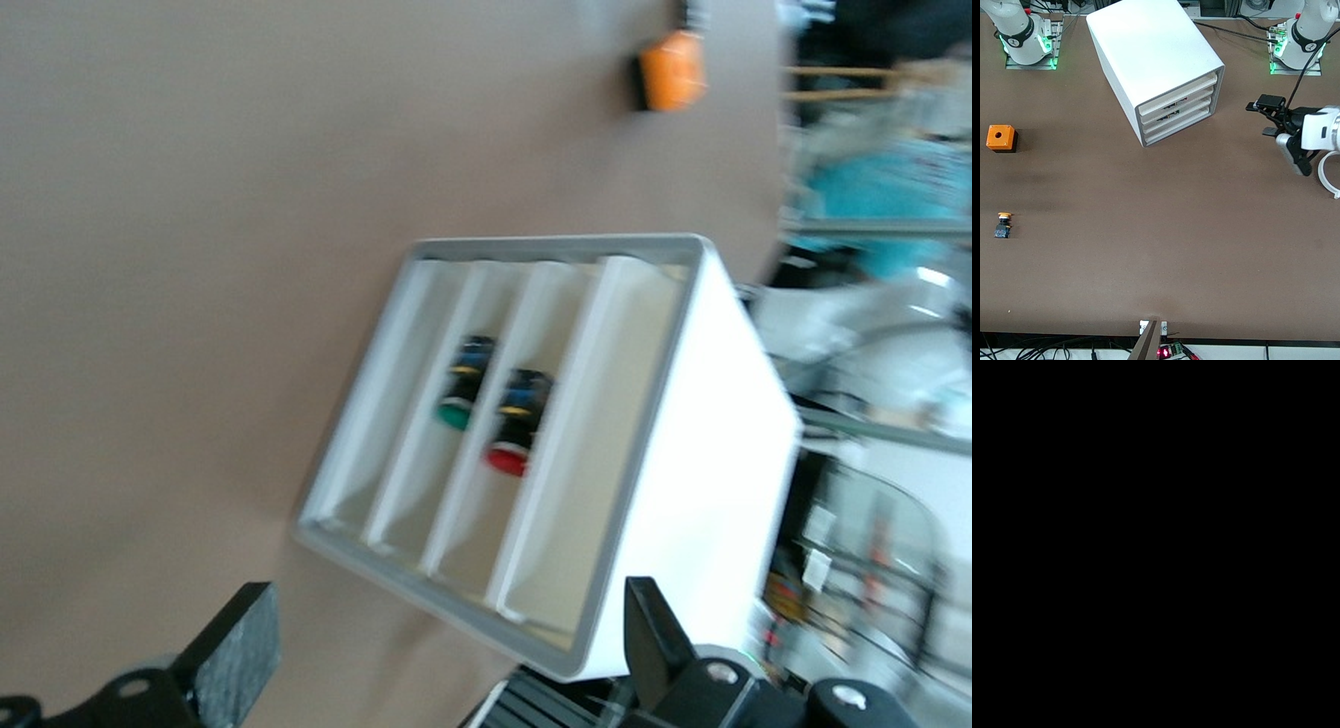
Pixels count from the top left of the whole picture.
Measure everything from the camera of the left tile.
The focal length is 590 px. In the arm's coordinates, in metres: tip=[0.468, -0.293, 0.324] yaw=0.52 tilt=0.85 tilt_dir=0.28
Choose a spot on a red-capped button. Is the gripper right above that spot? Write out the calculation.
Red-capped button: pixel (514, 433)
Going straight down, the gripper lands at: (95, 384)
Error right in the picture: about 0.219 m
Error up in the picture: about -0.057 m
Picture right, in the arm's axes = (cos(yaw), sin(yaw)) = (cos(0.52), sin(0.52)) = (0.868, 0.497)
Picture up, in the arm's axes = (-sin(yaw), cos(yaw)) = (-0.497, 0.868)
Move = error right * picture right + error up * picture up = 0.219 * (0.868, 0.497) + (-0.057) * (-0.497, 0.868) = (0.218, 0.059) m
Target = tip + move = (0.468, -0.293) + (0.218, 0.059) = (0.686, -0.234) m
Distance to move = sqrt(0.218^2 + 0.059^2) = 0.226 m
Lined up (within 0.02 m)? 0.226 >= 0.02, so no
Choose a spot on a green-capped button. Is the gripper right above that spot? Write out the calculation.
Green-capped button: pixel (460, 392)
Going straight down, the gripper lands at: (95, 384)
Error right in the picture: about 0.226 m
Error up in the picture: about -0.040 m
Picture right, in the arm's axes = (cos(yaw), sin(yaw)) = (cos(0.52), sin(0.52)) = (0.868, 0.497)
Picture up, in the arm's axes = (-sin(yaw), cos(yaw)) = (-0.497, 0.868)
Move = error right * picture right + error up * picture up = 0.226 * (0.868, 0.497) + (-0.040) * (-0.497, 0.868) = (0.216, 0.078) m
Target = tip + move = (0.468, -0.293) + (0.216, 0.078) = (0.684, -0.215) m
Distance to move = sqrt(0.216^2 + 0.078^2) = 0.230 m
Lined up (within 0.02 m)? 0.230 >= 0.02, so no
